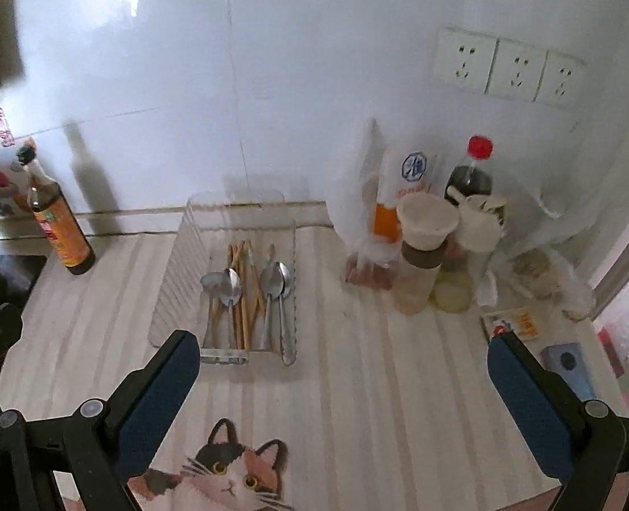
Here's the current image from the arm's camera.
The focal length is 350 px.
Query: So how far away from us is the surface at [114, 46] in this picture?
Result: About 35.6 centimeters
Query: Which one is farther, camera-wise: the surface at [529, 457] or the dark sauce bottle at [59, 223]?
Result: The dark sauce bottle at [59, 223]
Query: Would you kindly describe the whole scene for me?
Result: A pale striped counter runs along a white wall, with a clear tray of spoons and other utensils near the middle and a dark bottle to the left. On the right are jars, a red-capped bottle and plastic bags, with electrical outlets on the wall above. A cat picture is visible near the bottom, and black gripper fingers with dark blue pads reach in from both sides.
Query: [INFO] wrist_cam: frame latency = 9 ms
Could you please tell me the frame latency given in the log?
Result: 9 ms
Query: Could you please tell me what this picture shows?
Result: It shows a striped pale countertop against a white wall, with a clear tray of utensils, bottles, jars and plastic bags on it.
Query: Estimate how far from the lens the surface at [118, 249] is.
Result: About 57.3 centimeters
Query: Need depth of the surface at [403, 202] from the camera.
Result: About 41.3 centimeters
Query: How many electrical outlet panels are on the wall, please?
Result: Three panels
